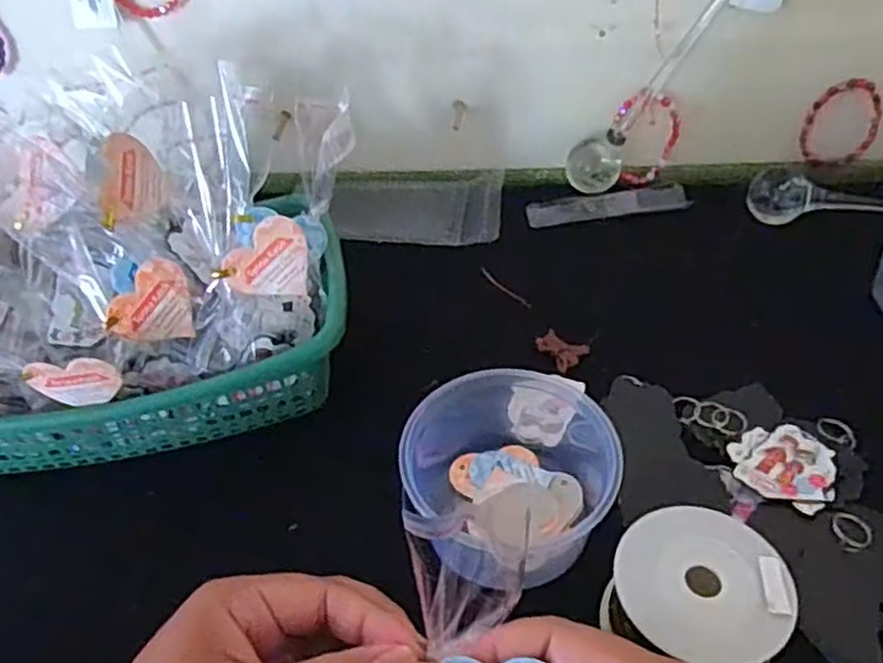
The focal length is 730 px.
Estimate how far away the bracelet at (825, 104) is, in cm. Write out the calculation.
Edges: (842, 80), (842, 166)
True size ≈ 6.1 cm
Size in pixels = 166 - 80 = 86 px
Depth = focal length · true size / size in pixels = 730 · 6.1 / 86 = 51.8 cm
